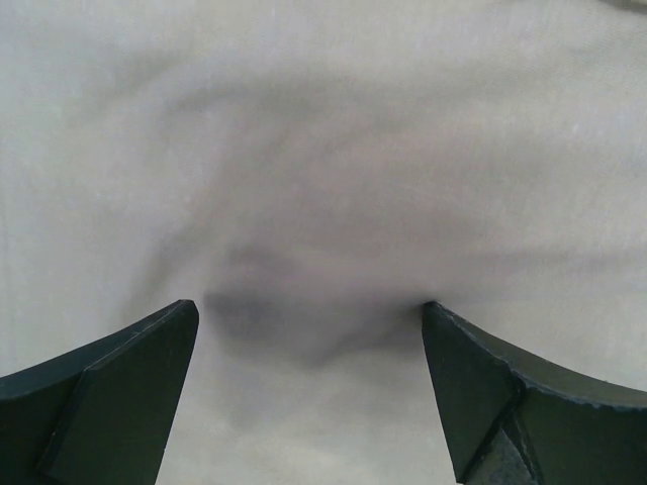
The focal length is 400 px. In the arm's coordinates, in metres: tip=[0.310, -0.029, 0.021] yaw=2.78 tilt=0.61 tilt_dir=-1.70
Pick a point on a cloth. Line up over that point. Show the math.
Cloth: at (306, 167)
Going straight down, the gripper lands at: (314, 298)
Gap right in the picture: about -0.003 m
Gap up in the picture: about 0.052 m
Picture right, in the arm's axes = (cos(yaw), sin(yaw)) = (cos(2.78), sin(2.78)) = (-0.935, 0.354)
Picture up, in the arm's axes = (-sin(yaw), cos(yaw)) = (-0.354, -0.935)
Move = gap right * picture right + gap up * picture up = -0.003 * (-0.935, 0.354) + 0.052 * (-0.354, -0.935) = (-0.016, -0.050) m
Target = tip + move = (0.310, -0.029) + (-0.016, -0.050) = (0.294, -0.079) m
Length of the move = sqrt((-0.016)^2 + (-0.050)^2) = 0.052 m
Lined up to begin with (within 0.02 m)? 0.052 >= 0.02, so no
